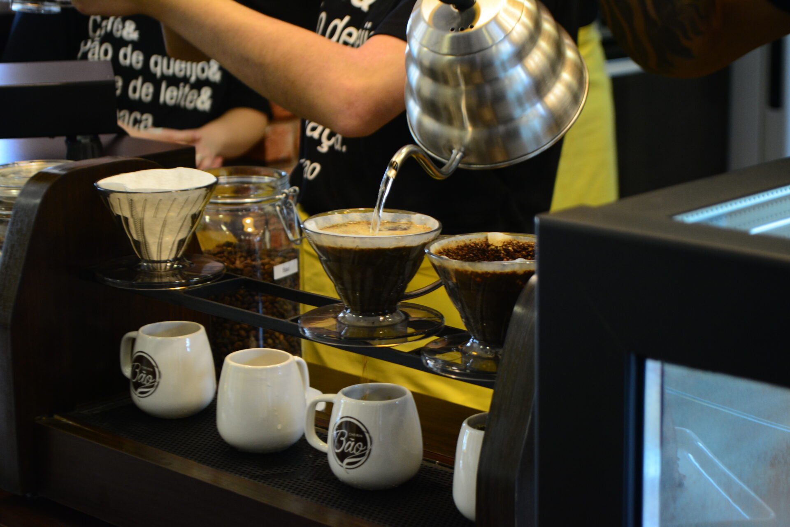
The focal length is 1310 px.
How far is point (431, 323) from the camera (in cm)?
113.6
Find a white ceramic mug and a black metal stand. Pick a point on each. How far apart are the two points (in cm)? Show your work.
White ceramic mug: at (370, 434), depth ≈ 113.1 cm
Black metal stand: at (280, 324), depth ≈ 114.8 cm
Difference in the image plane ≈ 12.3 cm
Depth difference = 114.8 - 113.1 = 1.7 cm
Total distance = √(difference in the image plane² + depth difference²) = √(12.3² + 1.7²) = 12.4 cm
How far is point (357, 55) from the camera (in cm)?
150.0
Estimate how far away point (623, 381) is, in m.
0.803
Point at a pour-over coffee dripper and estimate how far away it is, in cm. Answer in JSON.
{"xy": [370, 280], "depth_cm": 111.1}
